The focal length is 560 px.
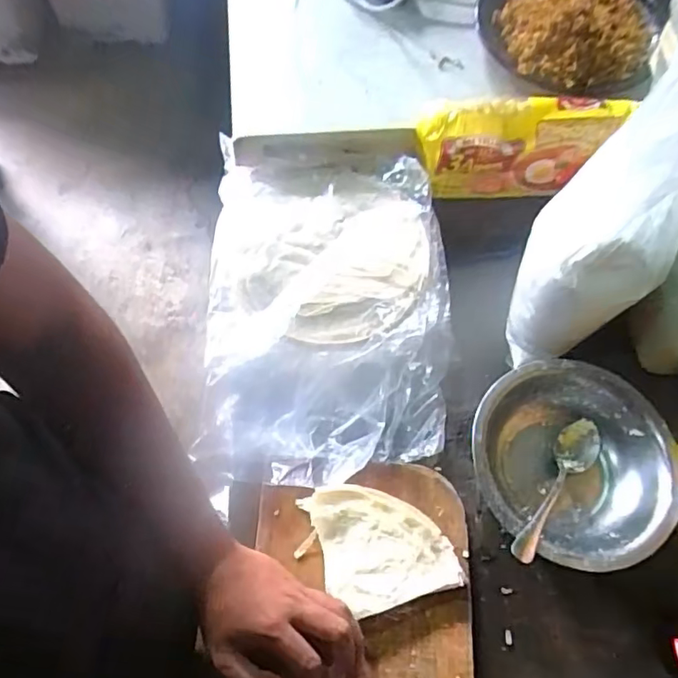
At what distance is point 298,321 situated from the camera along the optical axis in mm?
592

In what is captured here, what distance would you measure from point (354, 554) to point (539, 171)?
0.47 m

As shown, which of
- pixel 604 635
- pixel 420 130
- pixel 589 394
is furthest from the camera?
pixel 420 130

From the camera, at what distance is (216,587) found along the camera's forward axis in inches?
17.19

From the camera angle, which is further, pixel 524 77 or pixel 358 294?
pixel 524 77

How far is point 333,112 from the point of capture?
110.9cm

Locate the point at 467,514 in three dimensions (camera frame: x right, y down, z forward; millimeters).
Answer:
(121, 166, 535)

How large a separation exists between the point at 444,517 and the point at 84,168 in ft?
6.16

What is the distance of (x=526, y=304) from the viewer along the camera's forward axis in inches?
23.00

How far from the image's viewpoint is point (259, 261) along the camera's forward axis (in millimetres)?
598

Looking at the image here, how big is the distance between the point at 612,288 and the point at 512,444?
0.17 m

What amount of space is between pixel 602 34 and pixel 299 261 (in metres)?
0.43

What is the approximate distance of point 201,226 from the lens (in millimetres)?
1616

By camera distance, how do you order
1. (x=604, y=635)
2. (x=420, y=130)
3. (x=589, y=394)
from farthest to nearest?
(x=420, y=130) → (x=589, y=394) → (x=604, y=635)

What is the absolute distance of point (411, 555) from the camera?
49.1cm

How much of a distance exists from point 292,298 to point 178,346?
3.227 ft

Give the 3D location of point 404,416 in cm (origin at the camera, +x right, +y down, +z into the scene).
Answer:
(6.4, 7.8, 56.7)

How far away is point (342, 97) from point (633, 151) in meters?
0.69

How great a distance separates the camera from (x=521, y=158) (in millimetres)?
645

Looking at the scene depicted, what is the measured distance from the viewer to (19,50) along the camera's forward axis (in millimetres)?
1811

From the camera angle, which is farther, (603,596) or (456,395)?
(456,395)

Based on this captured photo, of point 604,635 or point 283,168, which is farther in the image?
point 283,168

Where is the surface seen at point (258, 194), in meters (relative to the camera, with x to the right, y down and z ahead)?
(-0.094, -0.165, 0.653)
